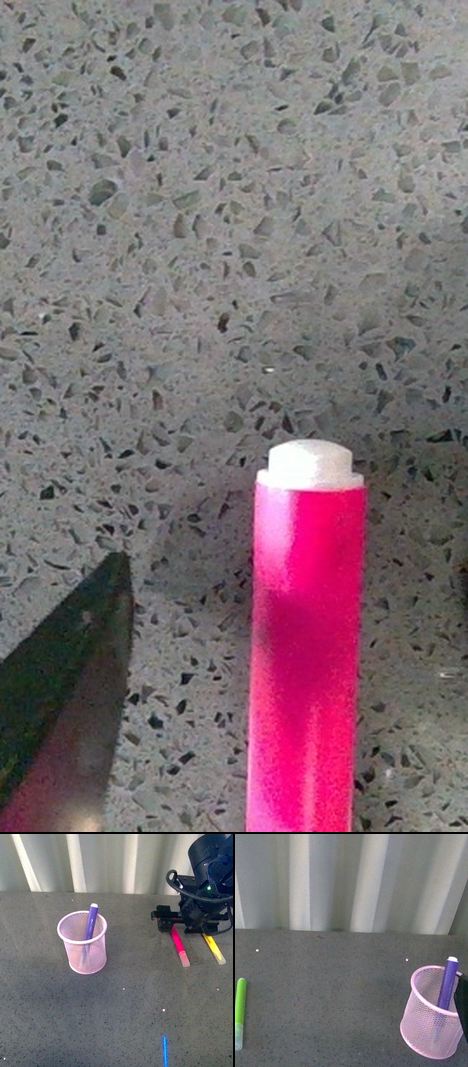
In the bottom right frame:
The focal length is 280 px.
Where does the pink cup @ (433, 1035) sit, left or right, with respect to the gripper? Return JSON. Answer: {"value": "right"}
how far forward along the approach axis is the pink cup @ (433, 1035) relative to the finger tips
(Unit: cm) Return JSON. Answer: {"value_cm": 16.4}
